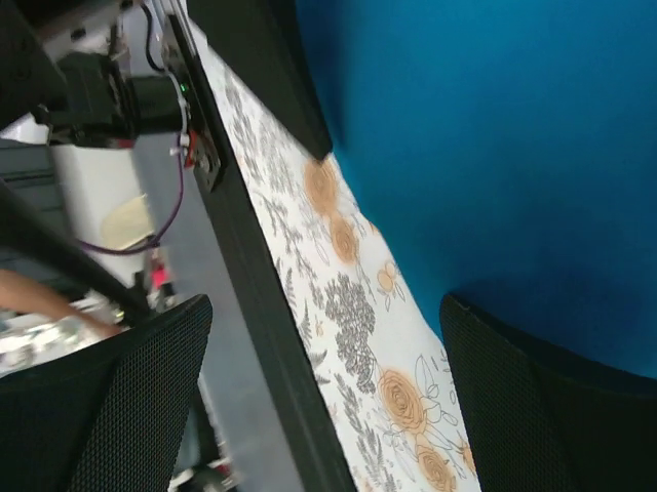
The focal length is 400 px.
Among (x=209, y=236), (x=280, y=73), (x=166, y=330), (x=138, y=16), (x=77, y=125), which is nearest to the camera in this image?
(x=166, y=330)

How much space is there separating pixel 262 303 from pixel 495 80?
0.328 metres

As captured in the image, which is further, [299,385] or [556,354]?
[299,385]

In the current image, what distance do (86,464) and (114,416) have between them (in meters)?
0.010

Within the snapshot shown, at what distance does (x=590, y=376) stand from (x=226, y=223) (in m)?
0.409

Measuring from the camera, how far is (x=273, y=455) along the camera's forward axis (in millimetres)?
501

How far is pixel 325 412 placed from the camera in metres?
0.343

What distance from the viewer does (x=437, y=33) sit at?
0.432 ft

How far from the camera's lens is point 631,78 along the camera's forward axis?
0.329ft

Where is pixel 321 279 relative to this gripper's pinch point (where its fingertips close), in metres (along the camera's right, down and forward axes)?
(-0.004, 0.002, 0.145)

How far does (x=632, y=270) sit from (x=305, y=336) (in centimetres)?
26.1

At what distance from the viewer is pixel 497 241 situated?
0.137 m

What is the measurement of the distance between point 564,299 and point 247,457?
0.613 meters

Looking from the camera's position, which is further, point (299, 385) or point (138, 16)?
point (138, 16)

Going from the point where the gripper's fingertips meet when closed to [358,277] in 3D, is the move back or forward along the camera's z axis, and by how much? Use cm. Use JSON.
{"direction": "forward", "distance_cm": 10.5}

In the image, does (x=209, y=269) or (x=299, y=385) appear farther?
(x=209, y=269)

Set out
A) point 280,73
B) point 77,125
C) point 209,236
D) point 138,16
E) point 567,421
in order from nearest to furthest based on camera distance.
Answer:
point 567,421
point 280,73
point 77,125
point 209,236
point 138,16

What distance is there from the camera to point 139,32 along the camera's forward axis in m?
0.589

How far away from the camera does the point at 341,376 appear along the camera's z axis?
0.305 m

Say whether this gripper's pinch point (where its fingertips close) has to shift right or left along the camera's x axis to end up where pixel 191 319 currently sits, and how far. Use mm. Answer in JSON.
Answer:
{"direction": "left", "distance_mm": 41}

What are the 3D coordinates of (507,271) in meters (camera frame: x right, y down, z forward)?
(0.061, 0.007, 0.137)

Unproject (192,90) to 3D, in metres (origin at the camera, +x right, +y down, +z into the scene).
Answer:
(-0.143, -0.168, 0.422)

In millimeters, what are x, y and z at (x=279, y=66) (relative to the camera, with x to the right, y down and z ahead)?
(-16, -58, 127)

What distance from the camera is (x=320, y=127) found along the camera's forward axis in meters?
0.142

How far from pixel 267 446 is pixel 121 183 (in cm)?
217.2

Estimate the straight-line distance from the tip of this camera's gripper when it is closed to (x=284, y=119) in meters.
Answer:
0.070

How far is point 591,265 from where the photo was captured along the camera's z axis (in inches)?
4.68
